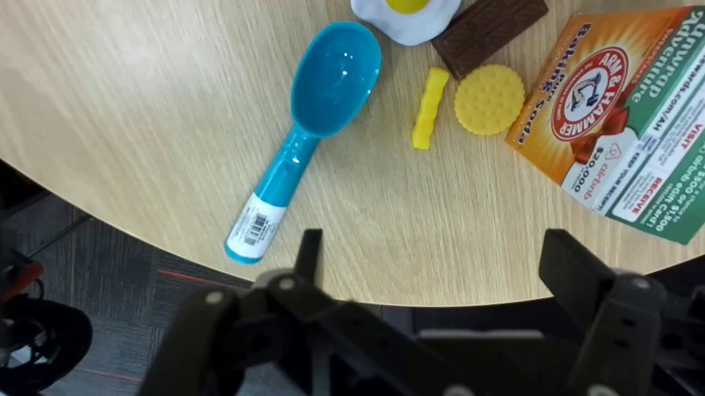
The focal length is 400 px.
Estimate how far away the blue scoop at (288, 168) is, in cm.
26.8
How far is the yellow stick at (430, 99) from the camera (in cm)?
25.7
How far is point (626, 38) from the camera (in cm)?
19.7
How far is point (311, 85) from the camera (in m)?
0.251
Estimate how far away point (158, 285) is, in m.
1.187
